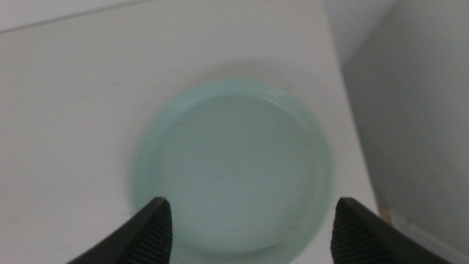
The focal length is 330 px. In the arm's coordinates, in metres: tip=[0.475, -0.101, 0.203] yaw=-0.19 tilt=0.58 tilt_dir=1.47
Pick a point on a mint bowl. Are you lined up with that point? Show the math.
Mint bowl: at (233, 170)
Where the gripper would land: (253, 216)
Error right in the image: about -0.018 m
Error up in the image: about 0.042 m
Image right, in the arm's axes = (cos(yaw), sin(yaw)) = (cos(-0.19), sin(-0.19)) = (0.982, -0.189)
Image up, in the arm's axes = (-sin(yaw), cos(yaw)) = (0.189, 0.982)
Move = error right * image right + error up * image up = -0.018 * (0.982, -0.189) + 0.042 * (0.189, 0.982) = (-0.010, 0.045) m
Target = tip + move = (0.475, -0.101) + (-0.010, 0.045) = (0.465, -0.056) m
Length of the move = sqrt((-0.010)^2 + 0.045^2) = 0.046 m
Lined up (within 0.02 m)? 0.046 >= 0.02, so no
